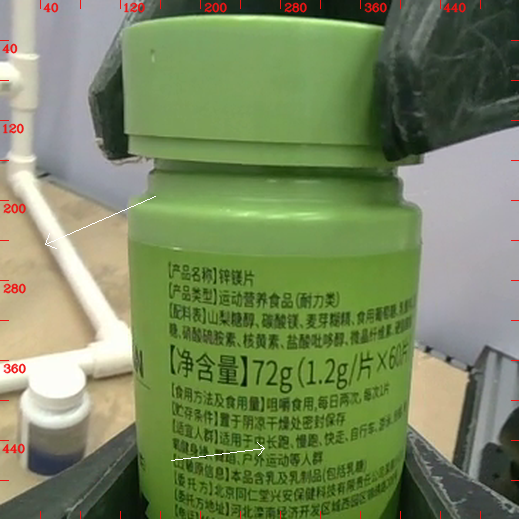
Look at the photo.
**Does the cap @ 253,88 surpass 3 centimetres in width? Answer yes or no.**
No

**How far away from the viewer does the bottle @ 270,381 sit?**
8.7 centimetres

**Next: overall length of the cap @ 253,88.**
3.6 centimetres

